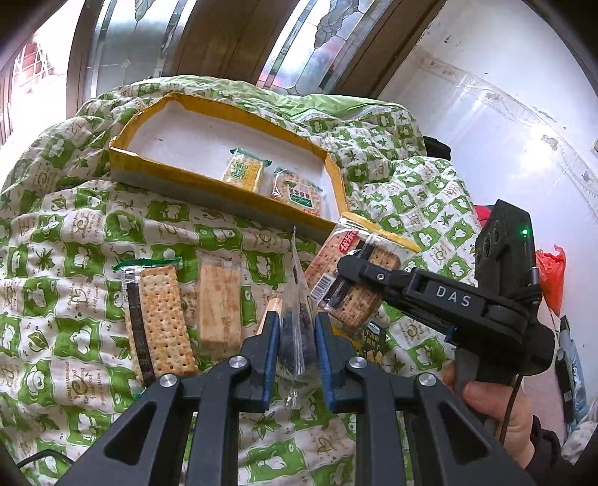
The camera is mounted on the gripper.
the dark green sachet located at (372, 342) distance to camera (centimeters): 23
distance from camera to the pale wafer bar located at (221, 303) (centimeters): 18
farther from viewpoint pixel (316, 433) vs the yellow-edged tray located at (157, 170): yellow-edged tray located at (157, 170)
